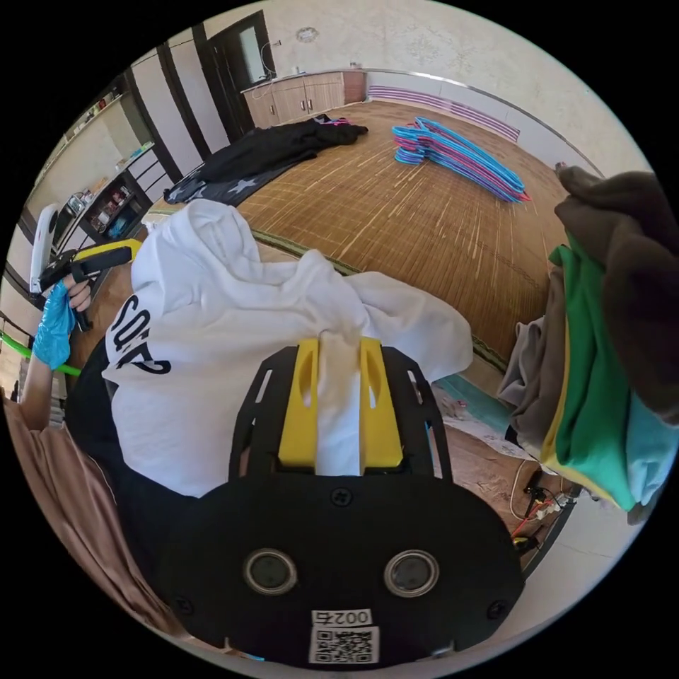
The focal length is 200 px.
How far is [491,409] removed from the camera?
234mm

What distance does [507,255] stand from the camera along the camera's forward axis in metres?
0.292

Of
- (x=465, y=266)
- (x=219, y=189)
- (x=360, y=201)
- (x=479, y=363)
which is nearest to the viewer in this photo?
(x=479, y=363)

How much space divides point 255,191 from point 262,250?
24.5 centimetres

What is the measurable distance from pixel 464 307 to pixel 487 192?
0.454m

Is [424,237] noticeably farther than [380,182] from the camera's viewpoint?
No

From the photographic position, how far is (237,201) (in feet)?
1.202

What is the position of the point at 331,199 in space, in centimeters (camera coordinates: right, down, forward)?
(-2.2, -28.6, 33.8)

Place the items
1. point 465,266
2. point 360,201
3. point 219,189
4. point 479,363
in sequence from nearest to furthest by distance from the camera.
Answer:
point 479,363
point 465,266
point 360,201
point 219,189

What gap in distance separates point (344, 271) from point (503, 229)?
0.397 m

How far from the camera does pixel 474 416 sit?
0.877 ft

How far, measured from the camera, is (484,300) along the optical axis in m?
0.260

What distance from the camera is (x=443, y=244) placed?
29.4 centimetres

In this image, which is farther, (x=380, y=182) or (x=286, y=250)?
(x=380, y=182)

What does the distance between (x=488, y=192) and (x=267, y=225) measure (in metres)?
0.598

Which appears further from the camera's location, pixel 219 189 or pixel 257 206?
pixel 219 189

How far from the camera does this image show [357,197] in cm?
33.9

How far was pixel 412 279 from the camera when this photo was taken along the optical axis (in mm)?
269

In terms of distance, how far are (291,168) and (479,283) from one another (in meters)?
0.540

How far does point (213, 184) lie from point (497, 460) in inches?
61.86

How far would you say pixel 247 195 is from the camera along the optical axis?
1.219 feet

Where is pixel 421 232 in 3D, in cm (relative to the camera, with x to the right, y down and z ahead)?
(13.8, -19.4, 30.2)

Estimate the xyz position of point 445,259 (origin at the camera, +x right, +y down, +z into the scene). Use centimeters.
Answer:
(16.7, -13.5, 28.2)
